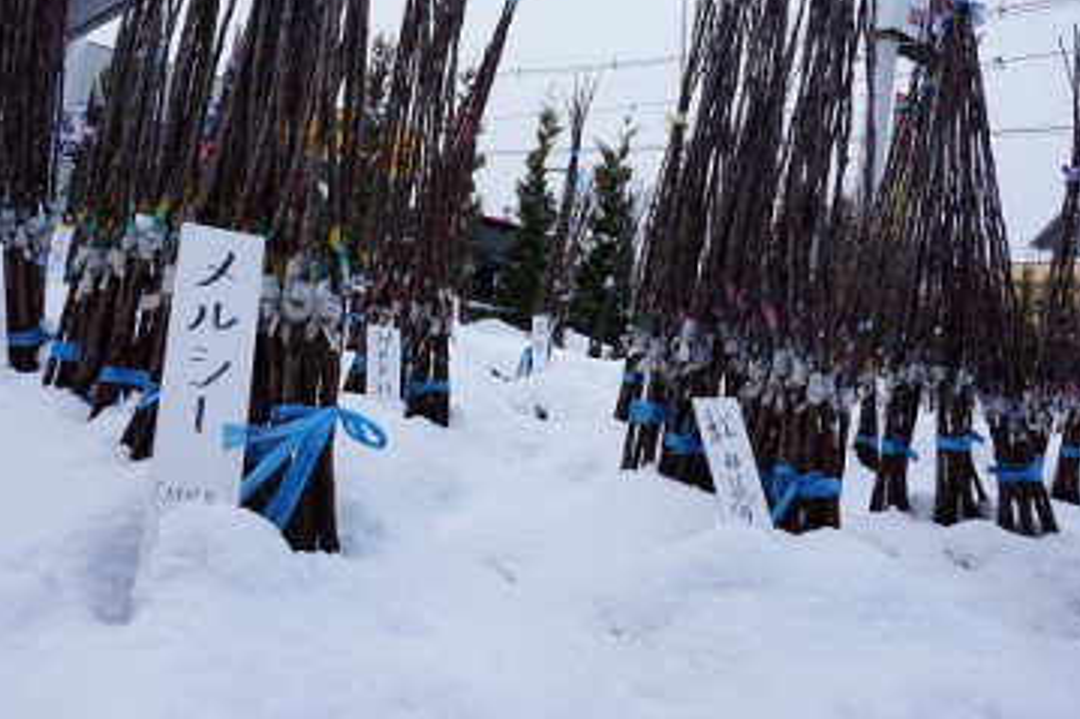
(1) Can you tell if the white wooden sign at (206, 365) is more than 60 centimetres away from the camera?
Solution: yes
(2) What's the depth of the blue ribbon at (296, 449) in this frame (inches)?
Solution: 59.5 inches
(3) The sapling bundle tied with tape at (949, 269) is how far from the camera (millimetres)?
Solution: 2385 millimetres
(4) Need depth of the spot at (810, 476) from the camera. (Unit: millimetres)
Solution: 1933 millimetres
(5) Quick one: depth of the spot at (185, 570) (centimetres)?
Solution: 133.8 centimetres
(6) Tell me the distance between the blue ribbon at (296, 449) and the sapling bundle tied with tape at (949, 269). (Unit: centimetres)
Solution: 148.7 centimetres
